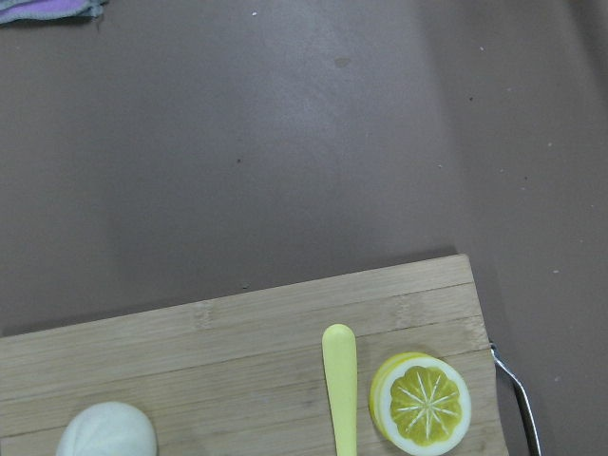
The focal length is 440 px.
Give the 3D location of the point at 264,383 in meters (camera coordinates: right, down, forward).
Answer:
(-0.027, 0.104, 0.291)

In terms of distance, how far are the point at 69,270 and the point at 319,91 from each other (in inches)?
9.09

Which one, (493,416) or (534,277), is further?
(534,277)

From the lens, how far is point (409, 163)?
0.334 meters

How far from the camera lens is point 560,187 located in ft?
1.081

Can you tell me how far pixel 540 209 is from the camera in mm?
327

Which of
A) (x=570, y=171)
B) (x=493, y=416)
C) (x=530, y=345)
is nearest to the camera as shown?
(x=493, y=416)

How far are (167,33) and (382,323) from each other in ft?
0.916

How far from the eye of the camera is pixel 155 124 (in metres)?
0.340

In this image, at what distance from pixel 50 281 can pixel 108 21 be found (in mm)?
211

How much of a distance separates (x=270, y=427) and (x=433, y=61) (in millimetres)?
296

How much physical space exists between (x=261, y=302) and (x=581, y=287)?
231 millimetres

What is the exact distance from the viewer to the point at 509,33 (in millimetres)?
350

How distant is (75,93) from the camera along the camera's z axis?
1.131 ft

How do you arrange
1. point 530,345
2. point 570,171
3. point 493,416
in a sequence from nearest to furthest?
point 493,416 < point 530,345 < point 570,171

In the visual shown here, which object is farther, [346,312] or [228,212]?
[228,212]

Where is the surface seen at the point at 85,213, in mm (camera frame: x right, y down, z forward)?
(-164, -10, 329)

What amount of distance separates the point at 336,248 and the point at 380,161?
7.4 cm

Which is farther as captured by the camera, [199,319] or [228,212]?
[228,212]

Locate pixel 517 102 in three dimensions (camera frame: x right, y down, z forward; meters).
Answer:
(0.165, -0.097, 0.341)

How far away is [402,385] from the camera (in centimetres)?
27.5

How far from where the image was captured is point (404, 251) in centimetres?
32.2

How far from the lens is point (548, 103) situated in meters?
0.341
